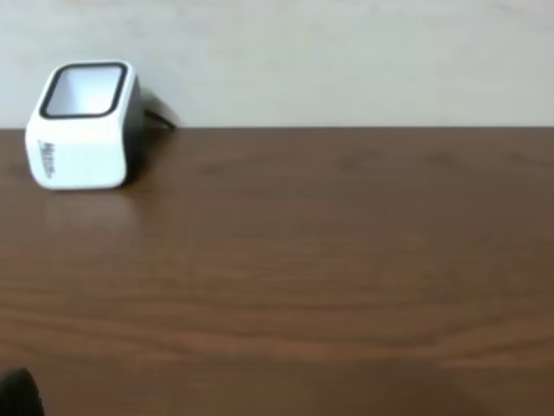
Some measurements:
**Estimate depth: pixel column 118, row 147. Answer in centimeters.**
That's 48.8 centimeters.

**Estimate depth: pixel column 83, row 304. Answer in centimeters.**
That's 37.2 centimeters.

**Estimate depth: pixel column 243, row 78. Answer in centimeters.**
That's 59.7 centimeters.

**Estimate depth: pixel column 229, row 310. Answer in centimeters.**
That's 35.8 centimeters.

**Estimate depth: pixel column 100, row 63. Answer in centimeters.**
That's 54.5 centimeters.

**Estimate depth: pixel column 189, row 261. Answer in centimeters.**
That's 40.6 centimeters.

